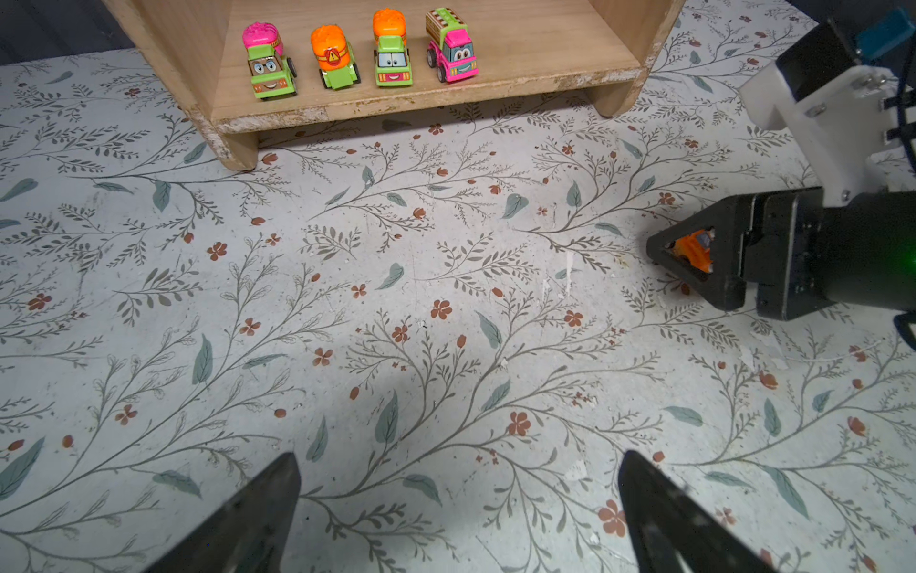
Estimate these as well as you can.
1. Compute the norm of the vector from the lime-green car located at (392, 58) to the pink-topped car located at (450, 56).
Roughly 0.045 m
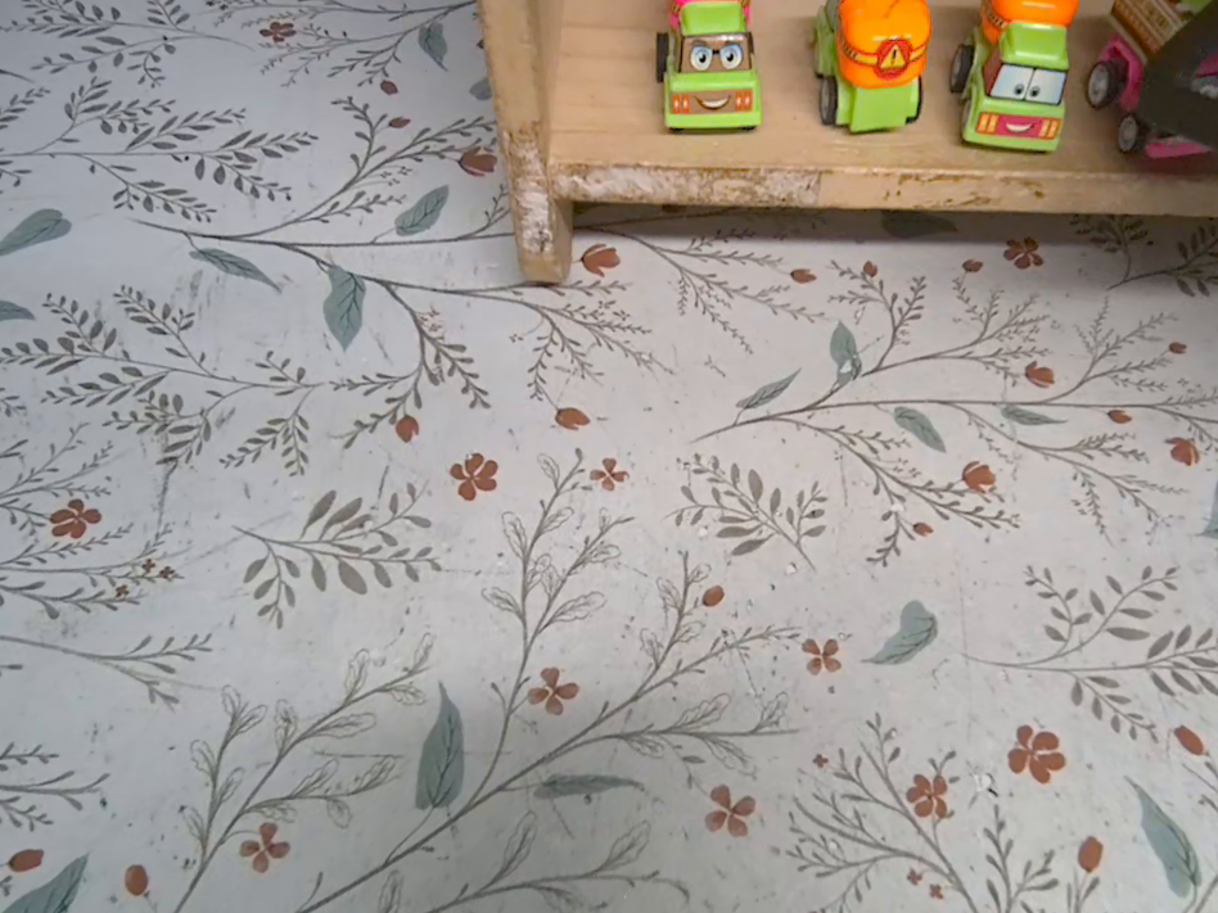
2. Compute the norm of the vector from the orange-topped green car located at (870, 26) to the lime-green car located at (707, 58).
Roughly 0.048 m
